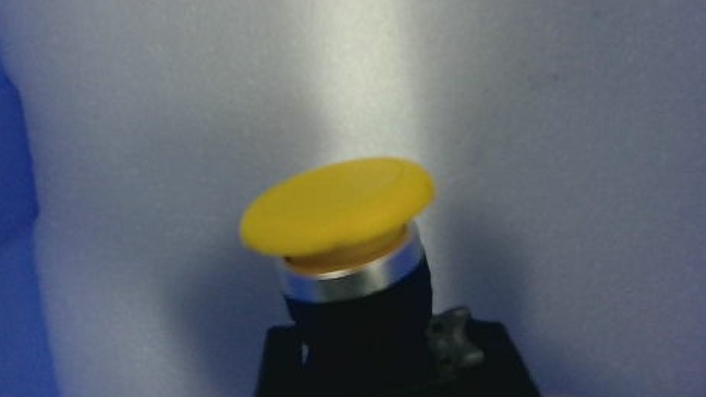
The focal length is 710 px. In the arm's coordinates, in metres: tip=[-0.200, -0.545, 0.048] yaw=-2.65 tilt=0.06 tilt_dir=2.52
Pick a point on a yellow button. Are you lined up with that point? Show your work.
Yellow button: at (337, 207)
Where the gripper would land: (385, 368)
Offset right in the picture ≈ -0.010 m
Offset up in the picture ≈ 0.042 m
Picture right, in the arm's axes = (cos(yaw), sin(yaw)) = (cos(-2.65), sin(-2.65)) = (-0.882, -0.472)
Picture up, in the arm's axes = (-sin(yaw), cos(yaw)) = (0.472, -0.882)
Move = offset right × picture right + offset up × picture up = -0.010 × (-0.882, -0.472) + 0.042 × (0.472, -0.882) = (0.029, -0.032) m
Target = tip + move = (-0.200, -0.545) + (0.029, -0.032) = (-0.171, -0.577) m
Distance to move = √(0.029² + (-0.032)²) = 0.043 m
Lined up (within 0.02 m)? 0.043 ≥ 0.02, so no
